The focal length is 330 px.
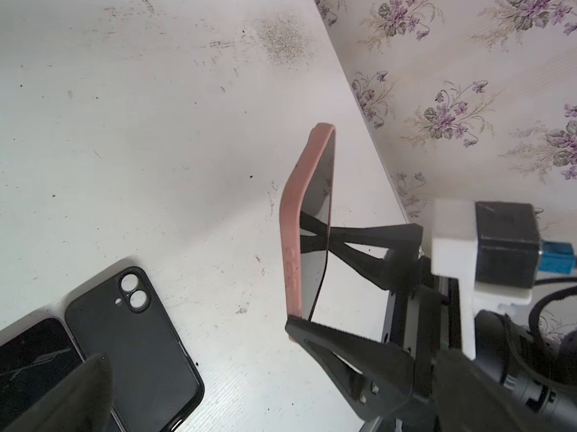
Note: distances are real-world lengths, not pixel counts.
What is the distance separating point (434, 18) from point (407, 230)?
50.2cm

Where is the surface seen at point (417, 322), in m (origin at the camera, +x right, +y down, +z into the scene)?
(0.078, 0.060, 0.214)

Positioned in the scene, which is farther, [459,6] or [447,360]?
[459,6]

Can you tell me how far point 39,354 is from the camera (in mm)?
274

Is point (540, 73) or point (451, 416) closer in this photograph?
point (451, 416)

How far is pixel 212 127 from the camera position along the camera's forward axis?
0.42 m

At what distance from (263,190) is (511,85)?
0.46 meters

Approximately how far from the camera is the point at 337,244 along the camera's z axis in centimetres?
28.3

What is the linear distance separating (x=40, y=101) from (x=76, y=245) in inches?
5.33

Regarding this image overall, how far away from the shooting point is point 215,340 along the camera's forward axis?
38.3 centimetres

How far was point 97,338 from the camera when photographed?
1.004 feet

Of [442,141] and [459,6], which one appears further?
[442,141]

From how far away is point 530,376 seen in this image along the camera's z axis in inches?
8.48

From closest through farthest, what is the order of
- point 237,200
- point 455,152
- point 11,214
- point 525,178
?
point 11,214 → point 237,200 → point 525,178 → point 455,152

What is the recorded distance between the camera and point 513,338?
225 millimetres

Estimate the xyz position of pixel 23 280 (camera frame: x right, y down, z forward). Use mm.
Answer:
(-226, 51, 280)

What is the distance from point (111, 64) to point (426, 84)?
1.820ft

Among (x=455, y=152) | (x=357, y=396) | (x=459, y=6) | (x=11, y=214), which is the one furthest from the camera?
(x=455, y=152)

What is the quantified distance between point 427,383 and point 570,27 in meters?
0.57

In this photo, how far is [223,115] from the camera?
1.438ft

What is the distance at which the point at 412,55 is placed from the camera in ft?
2.07

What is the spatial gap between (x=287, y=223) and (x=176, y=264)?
0.22m

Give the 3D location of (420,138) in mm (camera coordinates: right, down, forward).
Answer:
(272, -153, 690)
